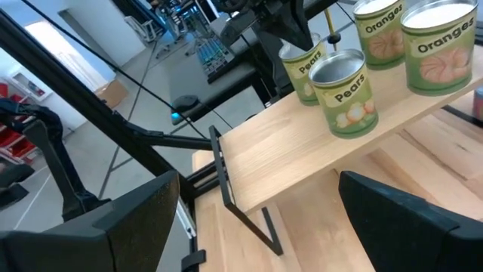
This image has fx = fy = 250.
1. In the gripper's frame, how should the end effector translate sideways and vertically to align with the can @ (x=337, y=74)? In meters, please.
0.105 to the right and 0.024 up
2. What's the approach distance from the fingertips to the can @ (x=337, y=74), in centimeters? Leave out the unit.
20.1
